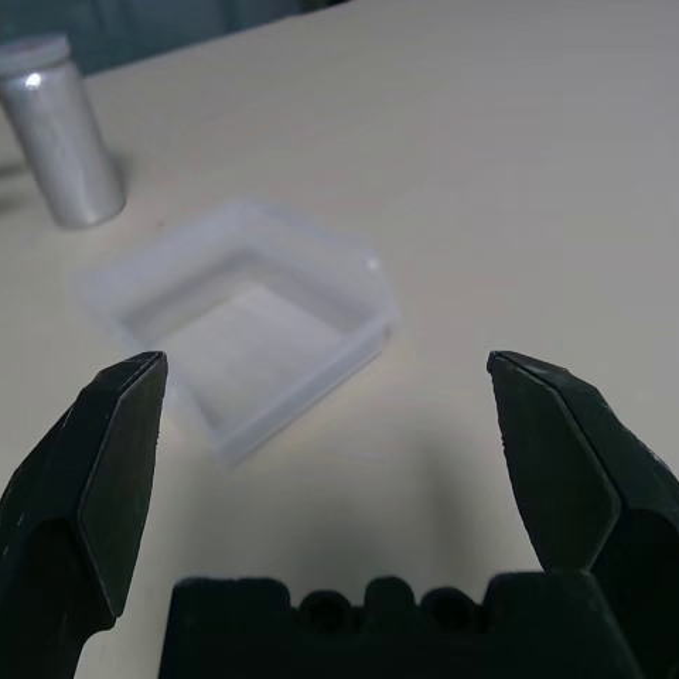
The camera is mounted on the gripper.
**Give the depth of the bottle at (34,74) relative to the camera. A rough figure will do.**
Roughly 33 cm from the viewpoint.

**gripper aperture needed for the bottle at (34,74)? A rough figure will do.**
5 cm

